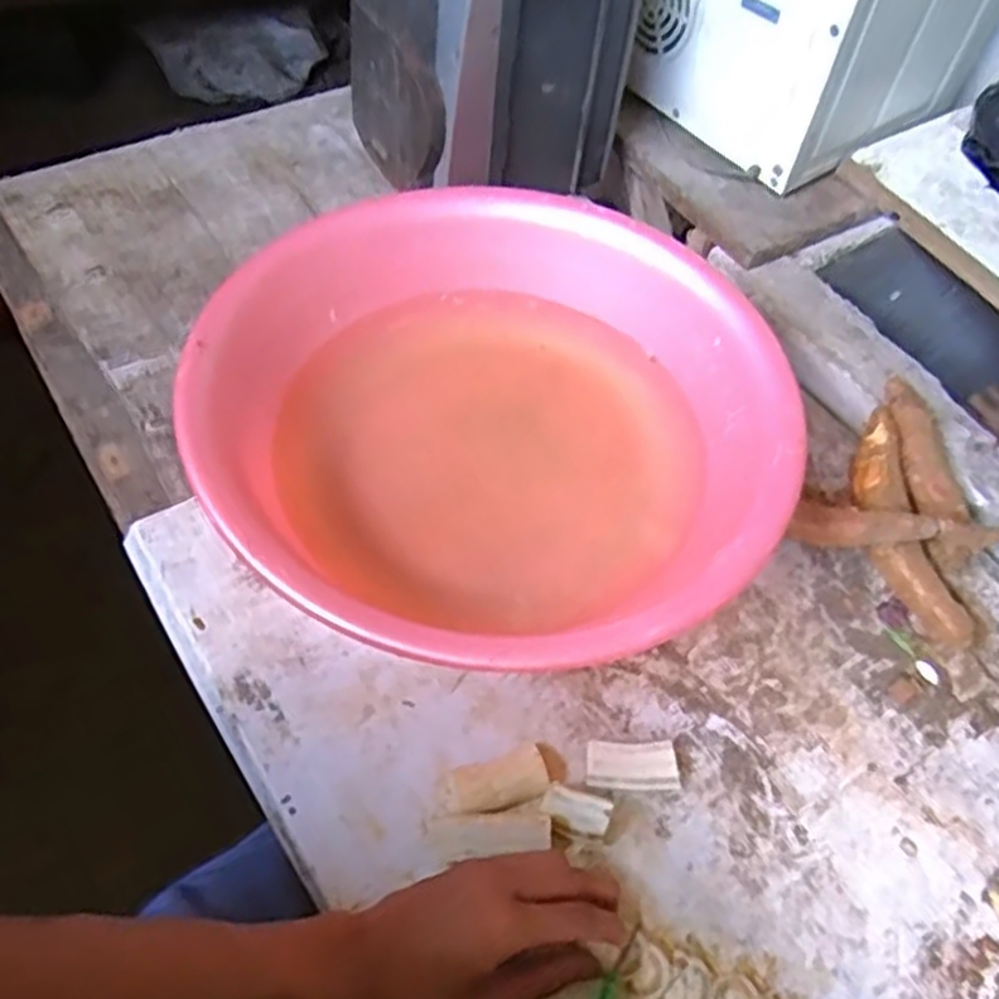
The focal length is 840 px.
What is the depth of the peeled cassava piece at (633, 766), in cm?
53.8
